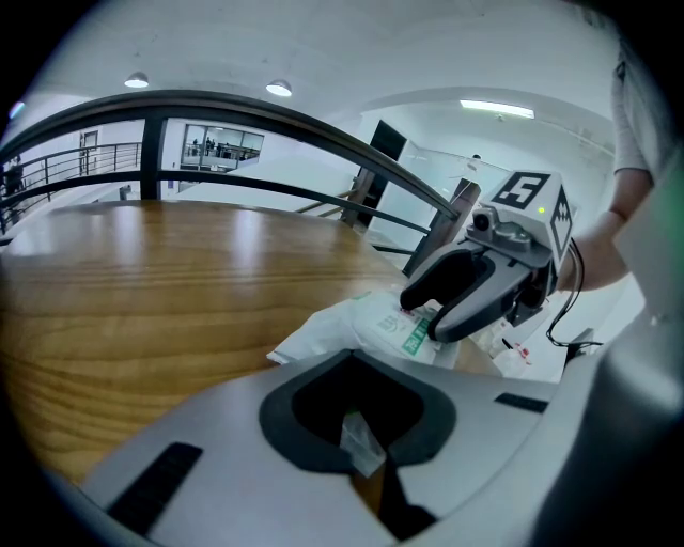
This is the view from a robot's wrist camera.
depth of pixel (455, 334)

10.3 cm

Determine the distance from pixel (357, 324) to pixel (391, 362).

5.1 cm

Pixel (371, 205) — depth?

399.7 cm

